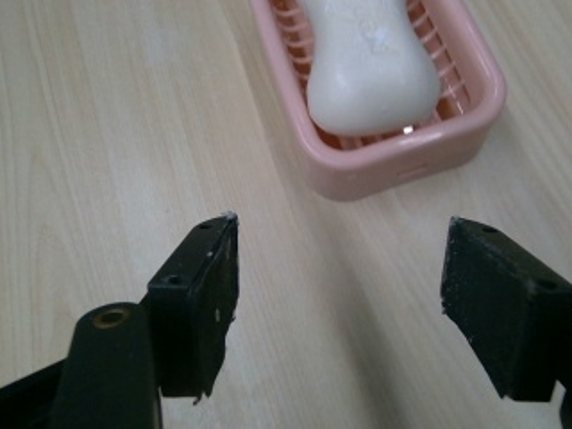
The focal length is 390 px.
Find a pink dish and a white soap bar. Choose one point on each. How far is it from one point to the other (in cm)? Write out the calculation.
Pink dish: at (358, 165), depth ≈ 14.5 cm
White soap bar: at (374, 86), depth ≈ 13.7 cm
Difference in the image plane ≈ 2.7 cm
Depth difference = 14.5 − 13.7 = 0.8 cm
Distance = √(difference in the image plane² + depth difference²) = √(2.7² + 0.8²) = 2.8 cm
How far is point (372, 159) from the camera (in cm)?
14.5
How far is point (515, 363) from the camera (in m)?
0.071
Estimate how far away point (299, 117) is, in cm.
15.1
